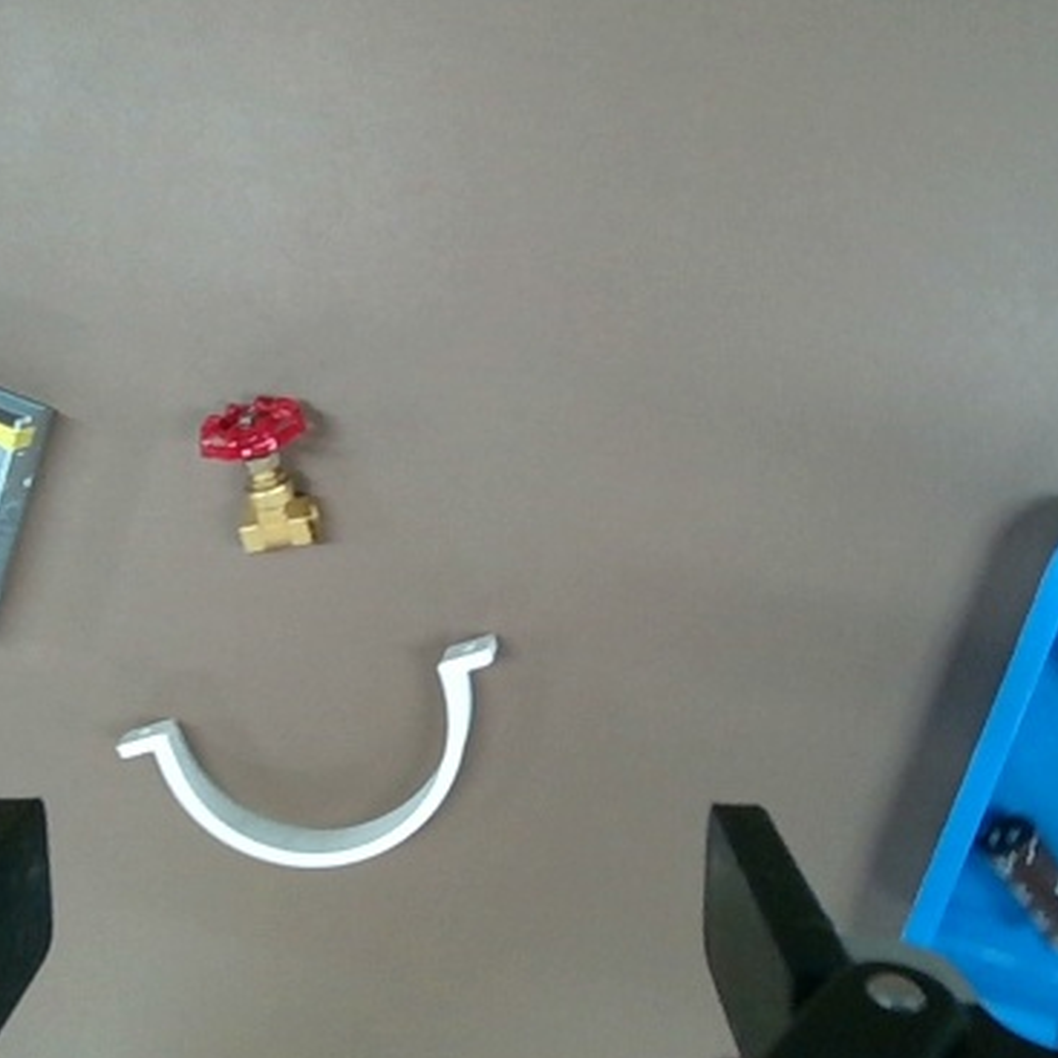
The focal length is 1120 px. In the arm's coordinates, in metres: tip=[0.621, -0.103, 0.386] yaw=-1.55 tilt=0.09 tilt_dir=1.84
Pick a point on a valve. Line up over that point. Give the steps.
Valve: pixel (249, 430)
Where the gripper would land: (494, 481)
Error right in the picture ≈ -0.111 m
Error up in the picture ≈ 0.030 m
Picture right, in the arm's axes = (cos(yaw), sin(yaw)) = (cos(-1.55), sin(-1.55)) = (0.021, -1.000)
Picture up, in the arm's axes = (-sin(yaw), cos(yaw)) = (1.000, 0.021)
Move = error right · picture right + error up · picture up = -0.111 · (0.021, -1.000) + 0.030 · (1.000, 0.021) = (0.028, 0.112) m
Goal = tip + move = (0.621, -0.103) + (0.028, 0.112) = (0.649, 0.009) m
Distance to move = √(0.028² + 0.112²) = 0.115 m
Lined up to begin with (within 0.02 m)? 0.115 ≥ 0.02, so no
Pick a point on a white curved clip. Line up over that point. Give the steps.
White curved clip: pixel (255, 834)
Where the gripper would land: (494, 481)
Error right in the picture ≈ -0.125 m
Error up in the picture ≈ -0.182 m
Picture right, in the arm's axes = (cos(yaw), sin(yaw)) = (cos(-1.55), sin(-1.55)) = (0.021, -1.000)
Picture up, in the arm's axes = (-sin(yaw), cos(yaw)) = (1.000, 0.021)
Move = error right · picture right + error up · picture up = -0.125 · (0.021, -1.000) + (-0.182) · (1.000, 0.021) = (-0.185, 0.121) m
Goal = tip + move = (0.621, -0.103) + (-0.185, 0.121) = (0.436, 0.018) m
Distance to move = √((-0.185)² + 0.121²) = 0.221 m
Lined up to begin with (within 0.02 m)? 0.221 ≥ 0.02, so no
